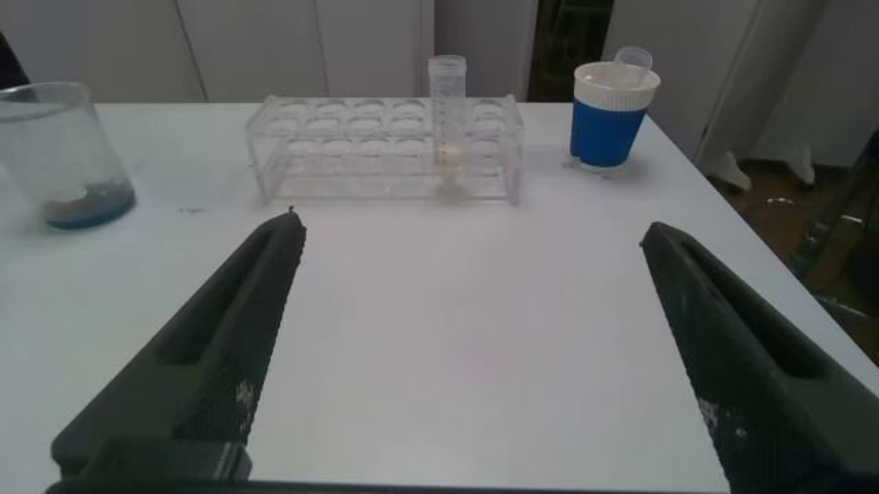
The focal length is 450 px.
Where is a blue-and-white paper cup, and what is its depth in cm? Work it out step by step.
Location: (609, 107)
Endpoints: (612, 167), (618, 64)
Apparent size = sqrt((618 - 612)^2 + (167 - 64)^2) = 103 px
Actual size: about 10.0 cm
Depth = focal length * actual size / apparent size = 450 * 10.0 / 103 = 43.7 cm
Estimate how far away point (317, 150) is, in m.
0.393
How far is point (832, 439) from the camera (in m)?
0.064
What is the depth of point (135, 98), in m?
1.296
